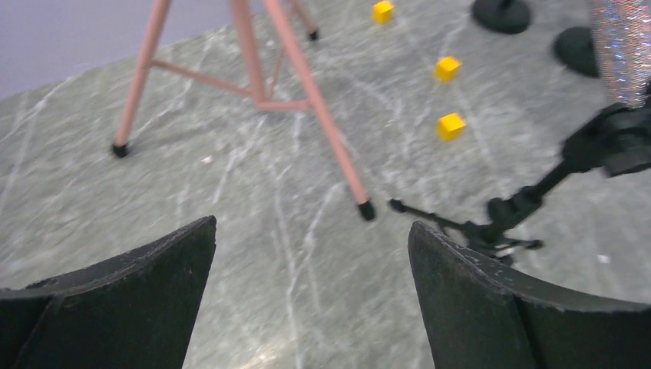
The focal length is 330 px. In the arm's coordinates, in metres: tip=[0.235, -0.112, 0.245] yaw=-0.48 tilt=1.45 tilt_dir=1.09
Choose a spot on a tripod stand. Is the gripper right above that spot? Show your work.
Tripod stand: at (609, 145)
Spot straight below the gripper: (316, 322)
Error right in the image ≈ 0.149 m
Error up in the image ≈ 0.043 m
Image right, in the arm's axes = (cos(yaw), sin(yaw)) = (cos(-0.48), sin(-0.48)) = (0.887, -0.462)
Image up, in the arm's axes = (-sin(yaw), cos(yaw)) = (0.462, 0.887)
Move = error right · image right + error up · image up = 0.149 · (0.887, -0.462) + 0.043 · (0.462, 0.887) = (0.152, -0.031) m
Goal = tip + move = (0.235, -0.112) + (0.152, -0.031) = (0.387, -0.143) m
Distance to move = √(0.152² + (-0.031)²) = 0.155 m
Lined up (within 0.02 m)? 0.155 ≥ 0.02, so no
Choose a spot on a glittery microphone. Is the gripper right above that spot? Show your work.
Glittery microphone: at (625, 81)
Spot straight below the gripper: (316, 322)
Error right in the image ≈ 0.157 m
Error up in the image ≈ 0.069 m
Image right, in the arm's axes = (cos(yaw), sin(yaw)) = (cos(-0.48), sin(-0.48)) = (0.887, -0.462)
Image up, in the arm's axes = (-sin(yaw), cos(yaw)) = (0.462, 0.887)
Move = error right · image right + error up · image up = 0.157 · (0.887, -0.462) + 0.069 · (0.462, 0.887) = (0.171, -0.011) m
Goal = tip + move = (0.235, -0.112) + (0.171, -0.011) = (0.406, -0.123) m
Distance to move = √(0.171² + (-0.011)²) = 0.171 m
Lined up (within 0.02 m)? 0.171 ≥ 0.02, so no
